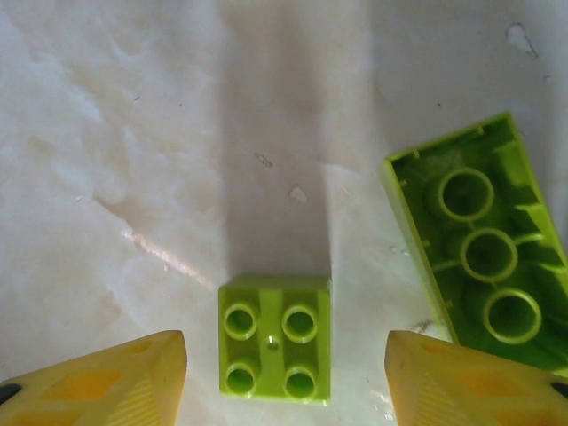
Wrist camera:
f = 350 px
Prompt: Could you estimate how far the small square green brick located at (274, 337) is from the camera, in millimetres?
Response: ~93 millimetres.

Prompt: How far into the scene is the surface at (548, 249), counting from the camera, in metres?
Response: ~0.083 metres.

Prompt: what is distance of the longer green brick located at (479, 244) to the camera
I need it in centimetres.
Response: ~9.1 centimetres.

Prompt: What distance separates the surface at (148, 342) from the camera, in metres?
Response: ~0.082 metres.

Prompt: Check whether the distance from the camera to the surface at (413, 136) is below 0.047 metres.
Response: No.

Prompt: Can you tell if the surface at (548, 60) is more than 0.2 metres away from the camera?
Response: No.

